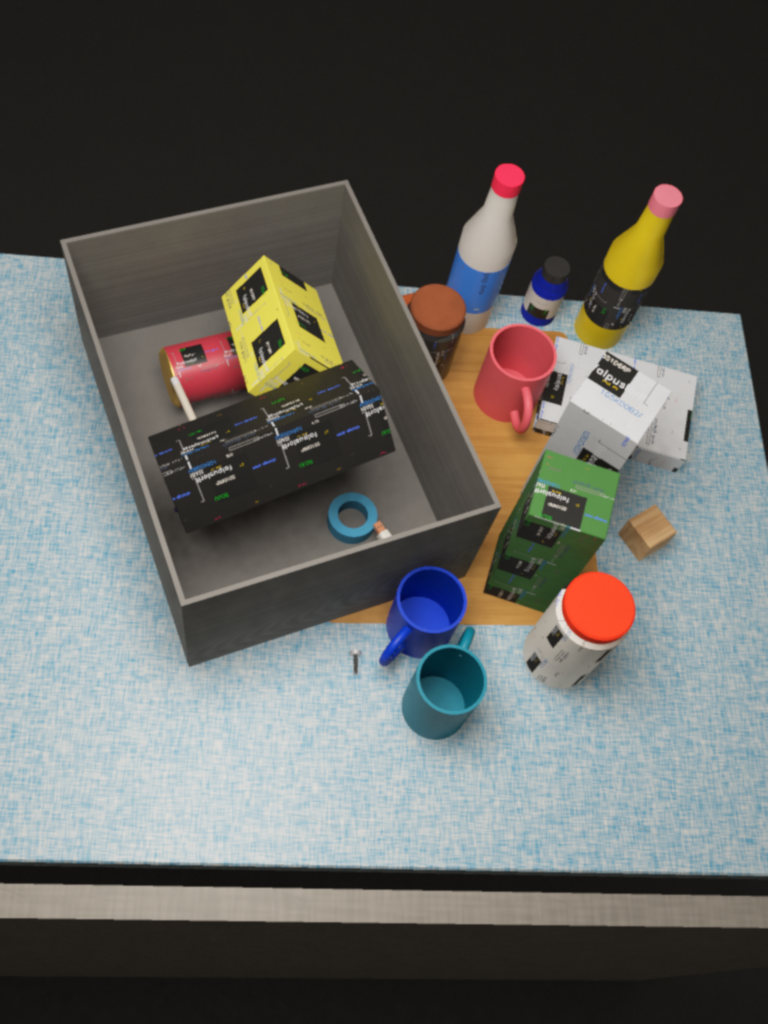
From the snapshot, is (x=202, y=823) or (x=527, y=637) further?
(x=527, y=637)

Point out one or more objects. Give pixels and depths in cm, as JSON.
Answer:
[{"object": "mug", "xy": [425, 608], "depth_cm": 109.5}, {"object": "box", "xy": [272, 444], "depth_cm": 94.4}]

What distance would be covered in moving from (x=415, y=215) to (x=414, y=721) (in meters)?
1.385

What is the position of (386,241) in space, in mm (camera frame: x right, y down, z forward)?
(5, -538, 2110)

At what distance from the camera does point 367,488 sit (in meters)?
1.148

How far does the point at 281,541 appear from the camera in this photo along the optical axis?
1.108m

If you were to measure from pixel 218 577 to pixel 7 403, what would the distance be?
0.304 m

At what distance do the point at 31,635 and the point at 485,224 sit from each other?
0.620 m

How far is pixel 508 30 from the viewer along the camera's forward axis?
7.940ft

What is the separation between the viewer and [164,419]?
1152 millimetres

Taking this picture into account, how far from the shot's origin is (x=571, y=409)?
39.56 inches

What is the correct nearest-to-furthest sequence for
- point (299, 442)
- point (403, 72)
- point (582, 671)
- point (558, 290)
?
point (299, 442) → point (582, 671) → point (558, 290) → point (403, 72)

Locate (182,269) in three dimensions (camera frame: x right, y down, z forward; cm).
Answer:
(-21.5, -25.9, 113.4)

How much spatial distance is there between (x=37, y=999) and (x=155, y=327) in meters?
0.941

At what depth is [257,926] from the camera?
713 millimetres

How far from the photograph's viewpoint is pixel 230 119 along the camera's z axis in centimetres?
219.7

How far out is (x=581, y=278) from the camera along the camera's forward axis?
7.000 ft

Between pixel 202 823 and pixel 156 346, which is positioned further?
pixel 156 346
